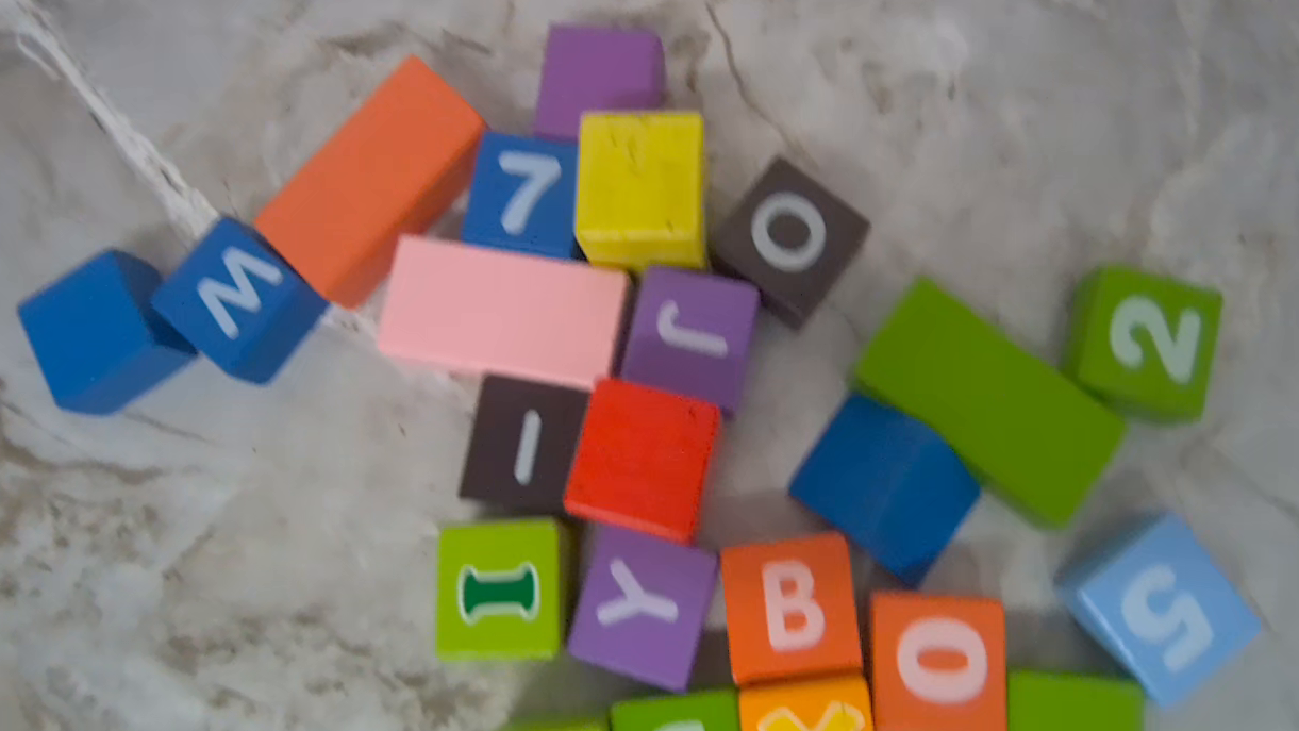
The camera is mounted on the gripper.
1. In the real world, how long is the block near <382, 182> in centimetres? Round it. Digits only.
6
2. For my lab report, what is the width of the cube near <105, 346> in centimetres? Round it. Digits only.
3
